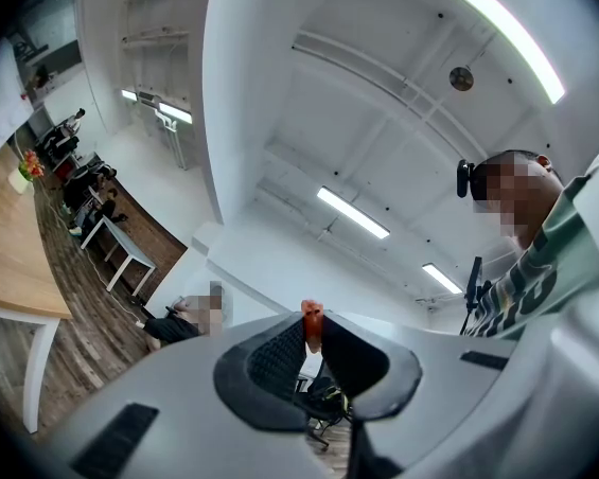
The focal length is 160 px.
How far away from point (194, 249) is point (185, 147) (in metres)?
2.666

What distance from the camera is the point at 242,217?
3.174 metres

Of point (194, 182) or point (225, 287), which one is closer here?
point (225, 287)

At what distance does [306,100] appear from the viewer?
174.0 cm

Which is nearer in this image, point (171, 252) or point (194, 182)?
point (171, 252)

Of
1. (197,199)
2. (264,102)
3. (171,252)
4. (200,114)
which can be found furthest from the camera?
(197,199)

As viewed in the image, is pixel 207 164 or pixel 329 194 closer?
pixel 207 164

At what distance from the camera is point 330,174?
247.6 cm

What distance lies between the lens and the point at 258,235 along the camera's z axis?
3.129 metres

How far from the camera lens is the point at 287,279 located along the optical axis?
116.24 inches

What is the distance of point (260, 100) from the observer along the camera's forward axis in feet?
5.002

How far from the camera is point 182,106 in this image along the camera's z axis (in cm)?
243.4

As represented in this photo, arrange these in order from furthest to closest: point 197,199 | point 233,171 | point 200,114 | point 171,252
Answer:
point 197,199 → point 171,252 → point 233,171 → point 200,114

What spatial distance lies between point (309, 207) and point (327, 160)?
1.057 metres

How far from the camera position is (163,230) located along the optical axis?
272.9 centimetres

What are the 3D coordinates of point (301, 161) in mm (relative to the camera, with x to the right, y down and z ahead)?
(26, -1272, 2437)

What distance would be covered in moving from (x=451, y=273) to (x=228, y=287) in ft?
14.363

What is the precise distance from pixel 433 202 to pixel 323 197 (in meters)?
1.709

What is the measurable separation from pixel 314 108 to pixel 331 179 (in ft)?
3.614

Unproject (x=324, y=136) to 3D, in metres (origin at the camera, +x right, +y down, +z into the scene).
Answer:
(0.359, -1.511, 2.053)

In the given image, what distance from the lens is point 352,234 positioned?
3203 millimetres

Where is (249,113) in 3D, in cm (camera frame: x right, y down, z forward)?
(-61.8, -149.6, 157.0)

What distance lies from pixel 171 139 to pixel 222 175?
7.647ft
